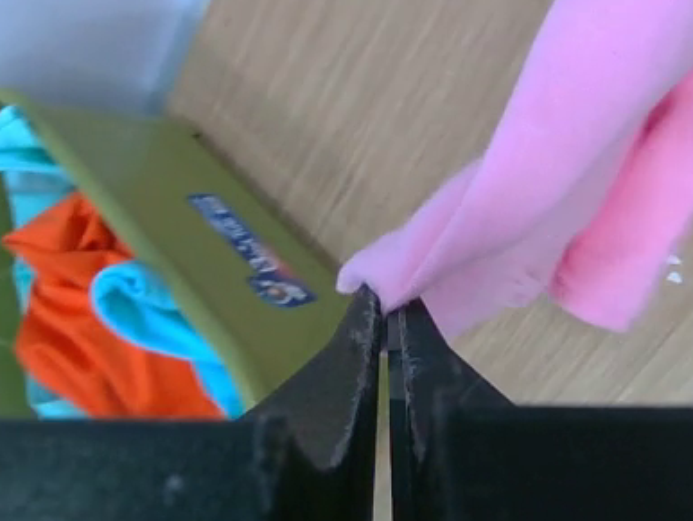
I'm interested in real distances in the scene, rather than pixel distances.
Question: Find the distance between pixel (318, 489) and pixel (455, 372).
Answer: ~0.053 metres

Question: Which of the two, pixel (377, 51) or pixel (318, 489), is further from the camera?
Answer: Pixel (377, 51)

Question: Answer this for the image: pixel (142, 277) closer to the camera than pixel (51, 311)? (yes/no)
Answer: Yes

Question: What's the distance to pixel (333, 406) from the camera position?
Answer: ~0.086 metres

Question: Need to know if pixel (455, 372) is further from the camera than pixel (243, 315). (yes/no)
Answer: No

